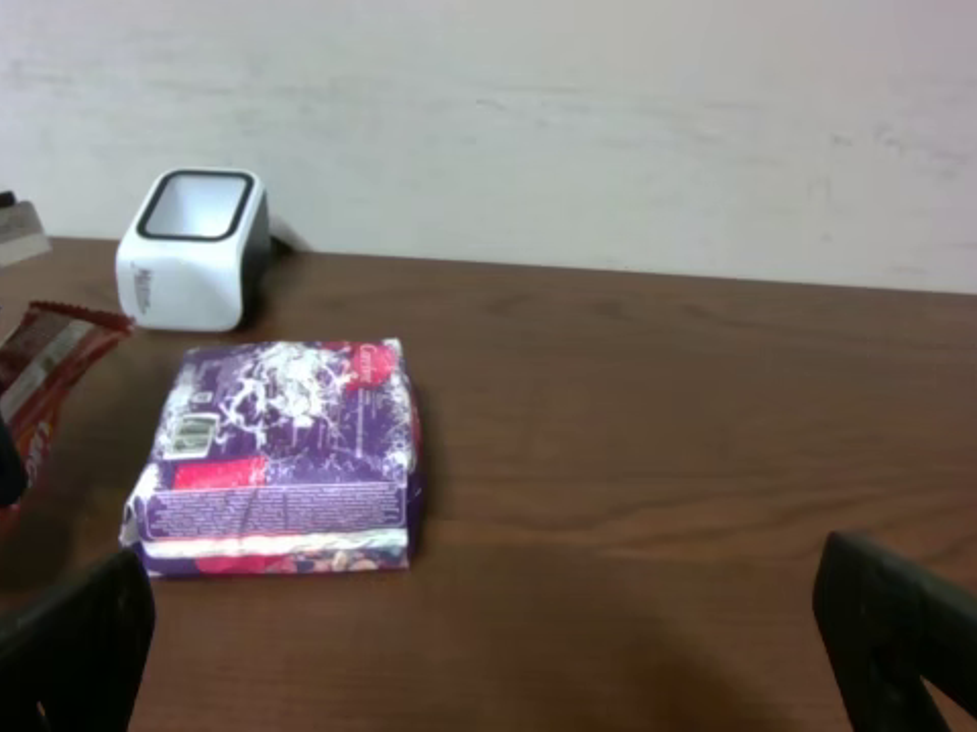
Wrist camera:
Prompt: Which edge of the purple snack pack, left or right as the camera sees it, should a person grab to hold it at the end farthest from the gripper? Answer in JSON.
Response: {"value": "left"}

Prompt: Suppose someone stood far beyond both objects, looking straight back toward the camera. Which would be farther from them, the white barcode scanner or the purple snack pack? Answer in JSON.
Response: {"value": "the purple snack pack"}

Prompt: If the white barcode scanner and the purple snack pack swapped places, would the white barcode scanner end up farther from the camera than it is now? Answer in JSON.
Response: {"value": "no"}

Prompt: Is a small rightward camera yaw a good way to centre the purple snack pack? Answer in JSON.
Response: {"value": "no"}

